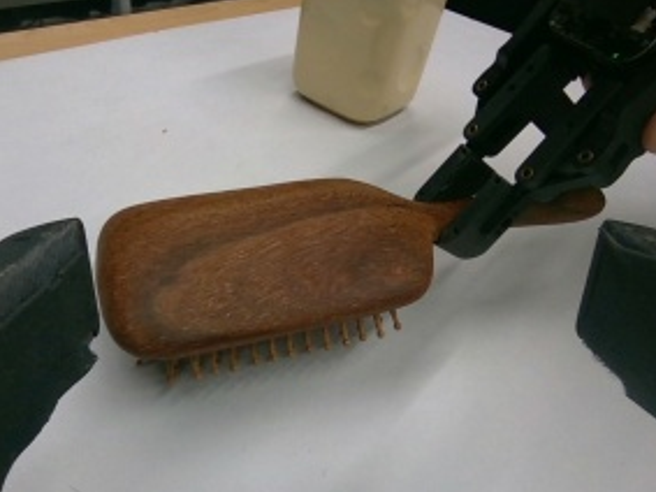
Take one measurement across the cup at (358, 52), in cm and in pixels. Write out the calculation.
Actual size ≈ 9.8 cm
Edges: (295, 52), (429, 52)
Size in pixels = 429 − 295 = 134 px
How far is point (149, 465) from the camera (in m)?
0.17
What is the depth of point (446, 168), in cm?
23.4
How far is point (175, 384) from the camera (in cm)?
19.5
